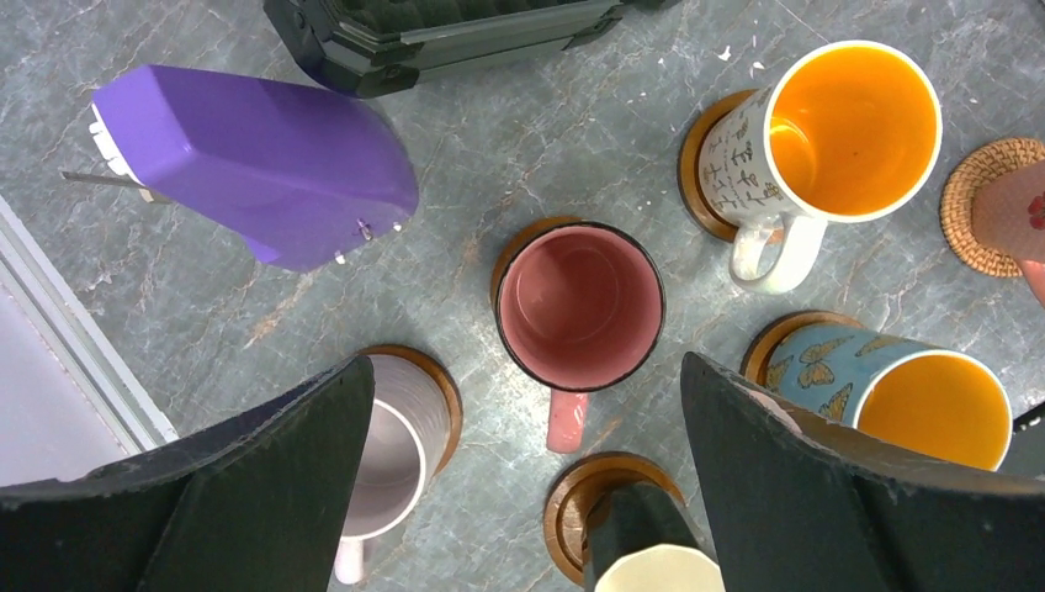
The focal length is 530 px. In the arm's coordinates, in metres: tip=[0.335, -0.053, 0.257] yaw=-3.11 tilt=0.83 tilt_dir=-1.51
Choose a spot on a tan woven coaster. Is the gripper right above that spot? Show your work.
Tan woven coaster: pixel (959, 204)
Spot straight below the gripper: (539, 306)
Offset right in the image: about 0.305 m
Offset up in the image: about 0.071 m
Image right, in the arm's axes = (cos(yaw), sin(yaw)) = (cos(-3.11), sin(-3.11)) = (-1.000, -0.032)
Image up, in the arm's axes = (-sin(yaw), cos(yaw)) = (0.032, -1.000)
Move = offset right * image right + offset up * image up = 0.305 * (-1.000, -0.032) + 0.071 * (0.032, -1.000) = (-0.303, -0.081) m
New position = tip + move = (0.335, -0.053) + (-0.303, -0.081) = (0.032, -0.134) m
Length of the move = sqrt((-0.303)^2 + (-0.081)^2) = 0.314 m
Lined up (within 0.02 m)? 0.314 >= 0.02, so no
